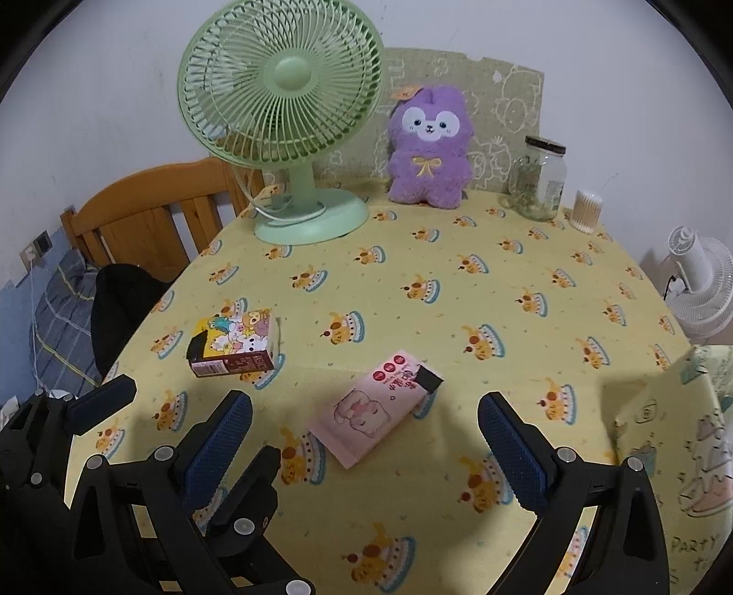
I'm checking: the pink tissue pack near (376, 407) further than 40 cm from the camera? Nope.
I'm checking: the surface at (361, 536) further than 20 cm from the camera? Nope.
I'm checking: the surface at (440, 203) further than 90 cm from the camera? Nope.
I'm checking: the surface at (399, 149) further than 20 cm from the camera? Yep.
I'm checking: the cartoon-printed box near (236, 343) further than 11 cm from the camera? Yep.
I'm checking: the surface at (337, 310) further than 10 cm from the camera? Yep.
